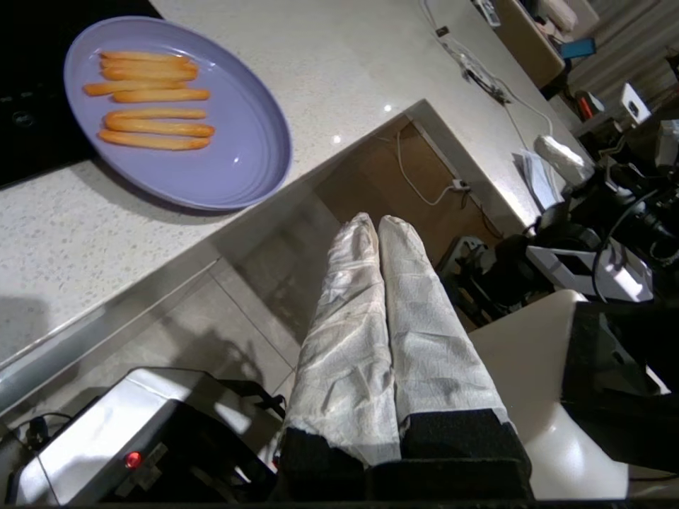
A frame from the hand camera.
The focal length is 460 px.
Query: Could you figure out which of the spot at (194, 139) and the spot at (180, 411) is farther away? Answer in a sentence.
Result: Of the spot at (194, 139) and the spot at (180, 411), the one farther from the camera is the spot at (180, 411).
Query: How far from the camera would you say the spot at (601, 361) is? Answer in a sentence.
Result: Measured from the camera, the spot at (601, 361) is 0.237 metres away.
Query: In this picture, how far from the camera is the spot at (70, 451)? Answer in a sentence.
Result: Measured from the camera, the spot at (70, 451) is 0.753 metres away.
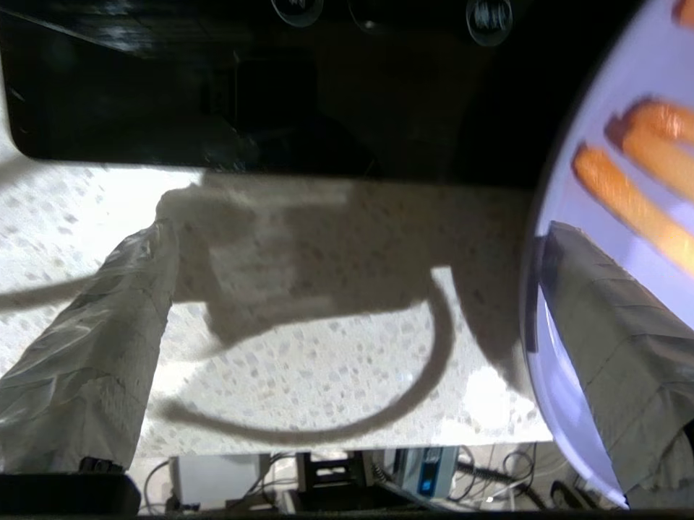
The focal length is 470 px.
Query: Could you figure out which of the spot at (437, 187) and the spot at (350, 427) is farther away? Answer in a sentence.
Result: Of the spot at (437, 187) and the spot at (350, 427), the one farther from the camera is the spot at (350, 427).
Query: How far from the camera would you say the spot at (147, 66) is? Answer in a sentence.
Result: Measured from the camera, the spot at (147, 66) is 0.116 metres away.
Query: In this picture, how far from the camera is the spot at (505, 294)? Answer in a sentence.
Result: Measured from the camera, the spot at (505, 294) is 0.162 metres away.
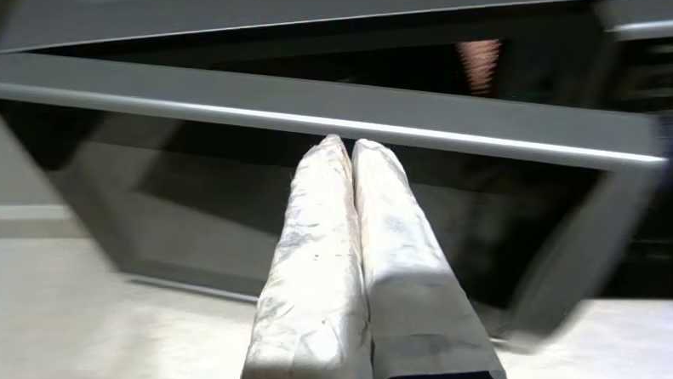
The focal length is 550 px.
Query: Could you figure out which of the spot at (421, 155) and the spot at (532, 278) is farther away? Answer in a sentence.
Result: Of the spot at (421, 155) and the spot at (532, 278), the one farther from the camera is the spot at (532, 278).
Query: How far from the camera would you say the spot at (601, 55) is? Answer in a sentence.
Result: Measured from the camera, the spot at (601, 55) is 0.362 metres away.
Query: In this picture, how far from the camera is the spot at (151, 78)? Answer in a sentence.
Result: Measured from the camera, the spot at (151, 78) is 0.310 metres away.
